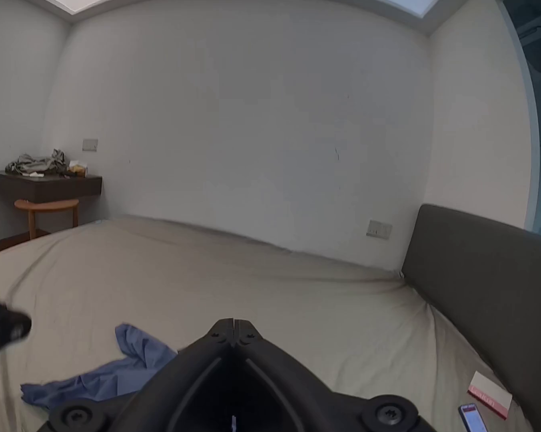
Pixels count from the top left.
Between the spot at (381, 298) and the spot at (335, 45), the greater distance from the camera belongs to the spot at (335, 45).
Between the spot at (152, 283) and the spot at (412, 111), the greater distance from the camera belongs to the spot at (412, 111).
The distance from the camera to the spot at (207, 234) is 136cm.
